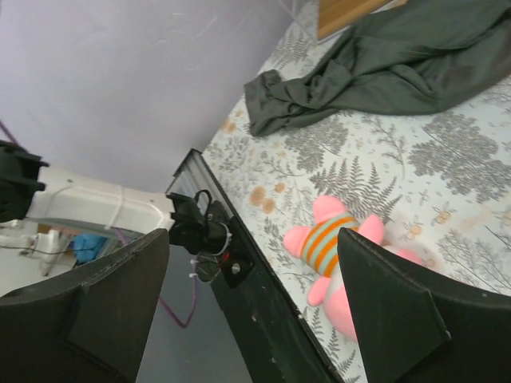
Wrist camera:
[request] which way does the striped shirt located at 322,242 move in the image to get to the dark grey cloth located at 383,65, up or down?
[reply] up
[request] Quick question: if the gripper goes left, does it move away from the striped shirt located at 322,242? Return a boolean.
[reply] true
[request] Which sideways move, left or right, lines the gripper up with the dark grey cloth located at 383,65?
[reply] right
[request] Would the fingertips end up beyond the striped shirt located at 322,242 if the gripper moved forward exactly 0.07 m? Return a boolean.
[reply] false
